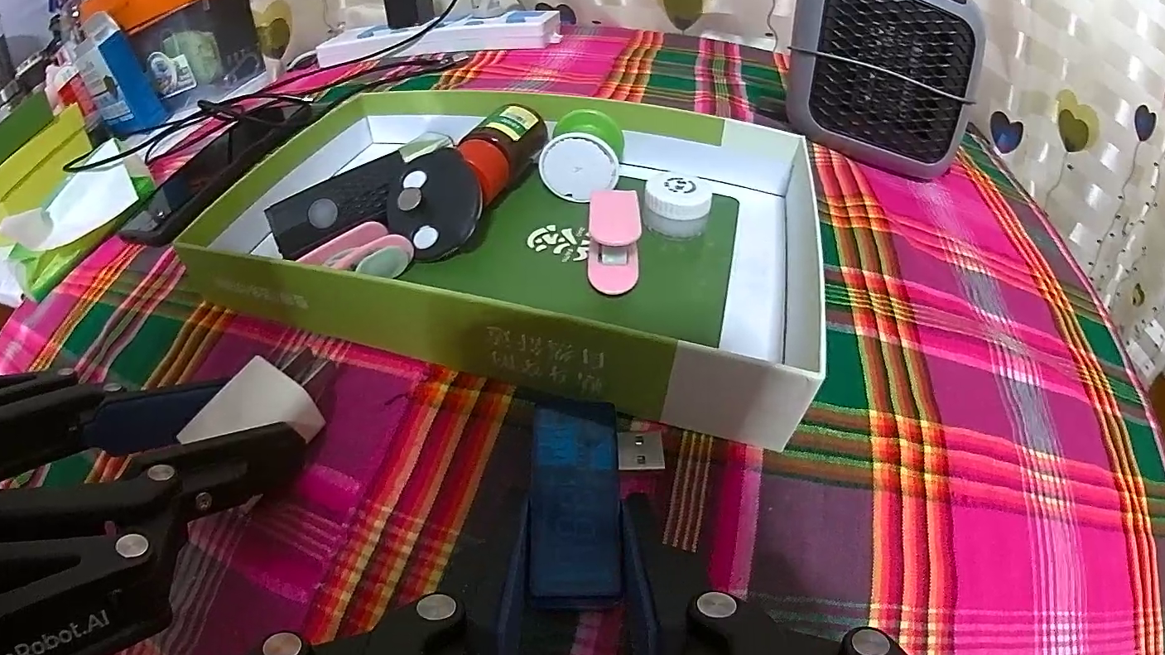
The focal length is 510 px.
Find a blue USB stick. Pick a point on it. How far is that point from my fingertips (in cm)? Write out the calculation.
Where the fingertips would meet: at (572, 521), depth ≈ 12.9 cm
Blue USB stick: at (577, 488), depth ≈ 11.9 cm
Forward = object depth - fingertip depth = 11.9 - 12.9 = -1.0 cm
Right of the fingertips ≈ 0.1 cm
Down from the fingertips ≈ -1.1 cm
Straight-line distance = √(forward² + right² + down²) = √((-1.0)² + 0.1² + (-1.1)²) = 1.5 cm
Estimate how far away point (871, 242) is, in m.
0.200
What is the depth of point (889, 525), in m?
0.121
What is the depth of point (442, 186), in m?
0.184
